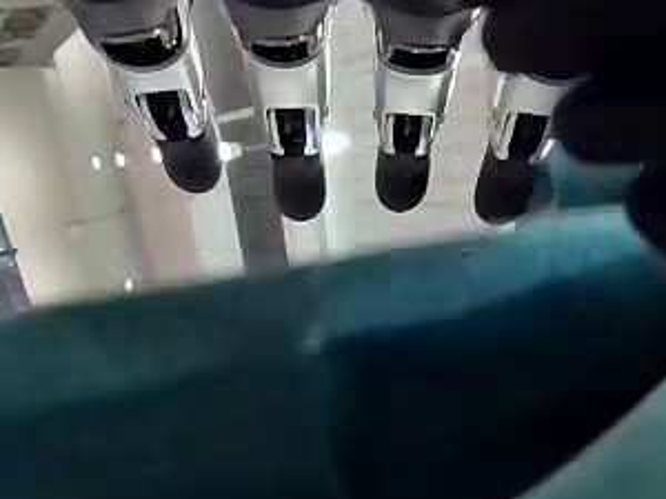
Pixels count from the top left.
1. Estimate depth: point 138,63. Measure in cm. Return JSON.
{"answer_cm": 13.8}
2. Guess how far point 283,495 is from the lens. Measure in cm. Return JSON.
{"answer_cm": 12.0}
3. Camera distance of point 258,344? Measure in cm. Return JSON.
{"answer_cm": 11.1}
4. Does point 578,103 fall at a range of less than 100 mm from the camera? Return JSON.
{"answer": true}
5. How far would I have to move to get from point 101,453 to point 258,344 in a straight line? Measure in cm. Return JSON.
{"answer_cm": 3.2}
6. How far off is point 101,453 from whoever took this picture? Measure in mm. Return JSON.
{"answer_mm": 111}
